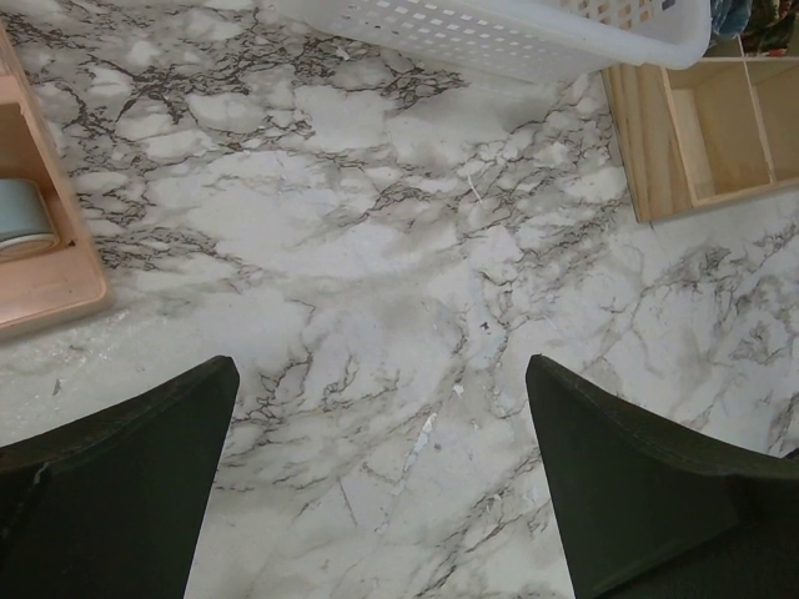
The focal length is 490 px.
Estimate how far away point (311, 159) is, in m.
0.287
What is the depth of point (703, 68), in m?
0.404
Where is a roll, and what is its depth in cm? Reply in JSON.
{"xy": [26, 224], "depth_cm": 19.7}
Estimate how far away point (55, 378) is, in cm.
22.3
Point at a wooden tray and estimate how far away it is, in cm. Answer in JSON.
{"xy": [59, 286], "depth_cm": 22.5}
